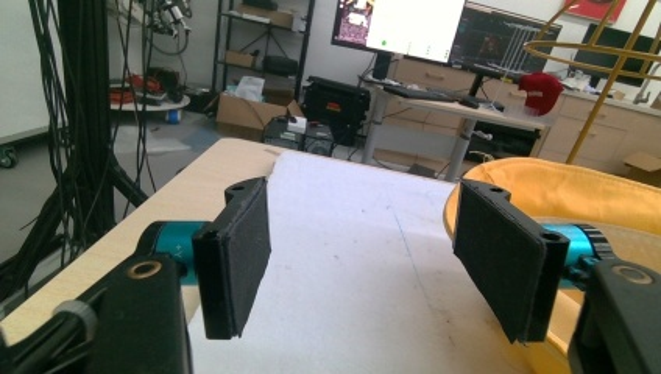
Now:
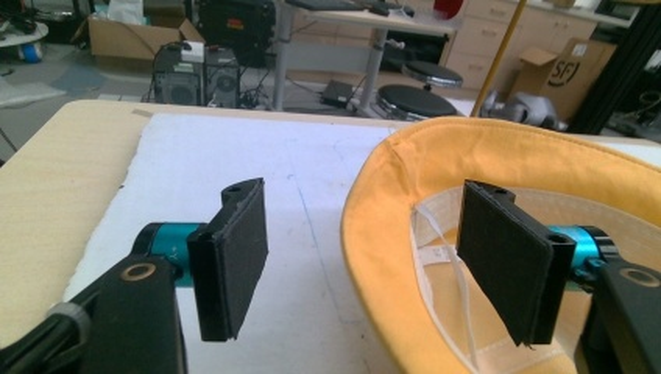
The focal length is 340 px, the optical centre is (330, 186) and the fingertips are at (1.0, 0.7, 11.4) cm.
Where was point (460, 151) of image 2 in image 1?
[545, 187]
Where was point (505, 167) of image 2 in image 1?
[589, 205]
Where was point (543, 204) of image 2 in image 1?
[627, 241]
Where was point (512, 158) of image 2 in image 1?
[595, 198]
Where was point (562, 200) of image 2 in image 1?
[646, 238]
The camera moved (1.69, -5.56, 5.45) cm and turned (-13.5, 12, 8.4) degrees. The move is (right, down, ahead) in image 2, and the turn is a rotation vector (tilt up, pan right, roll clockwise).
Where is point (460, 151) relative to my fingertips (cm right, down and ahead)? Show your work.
In image 1: (545, 187)
Lens distortion: small
Without the rotation = (545, 187) rotated by (13.5, -12, -8.4) degrees = (454, 85)
Parallax in y = 85 - 151 = -66 px
Pixels from centre = 85 - 186 = -101 px
Depth = (focal length * move down - pixels from centre * move ahead) / parallax = (340 * (-5.56) - (-101) * 5.45) / (-66) = (-1890.4 - (-550.45)) / (-66) = -1339.95 / (-66) = 20.3 cm
Right of the camera = (x - centre x) * depth / focal length = (460 - 330) * 20.3 / 340 = 7.8 cm
Down from the camera = (y - centre y) * depth / focal length = (151 - 186) * 20.3 / 340 = -2.1 cm
From the fingertips = (right, down, depth) - fingertips = (7.8, -2.1, 20.3) - (1.0, 0.7, 11.4) = (6.8, -2.8, 8.9) cm
If I closed now, would that point be between the fingertips? no
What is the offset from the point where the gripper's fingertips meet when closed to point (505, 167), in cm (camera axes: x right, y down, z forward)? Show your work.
In image 1: (589, 205)
Lens distortion: small
Without the rotation = (589, 205) rotated by (13.5, -12, -8.4) degrees = (490, 97)
Parallax in y = 97 - 167 = -70 px
Pixels from centre = 97 - 186 = -89 px
Depth = (focal length * move down - pixels from centre * move ahead) / parallax = (340 * (-5.56) - (-89) * 5.45) / (-70) = (-1890.4 - (-485.05)) / (-70) = -1405.35 / (-70) = 20.1 cm
Right of the camera = (x - centre x) * depth / focal length = (505 - 330) * 20.1 / 340 = 10.3 cm
Down from the camera = (y - centre y) * depth / focal length = (167 - 186) * 20.1 / 340 = -1.1 cm
From the fingertips = (right, down, depth) - fingertips = (10.3, -1.1, 20.1) - (1.0, 0.7, 11.4) = (9.3, -1.8, 8.7) cm
If I closed now, would that point be between the fingertips? no
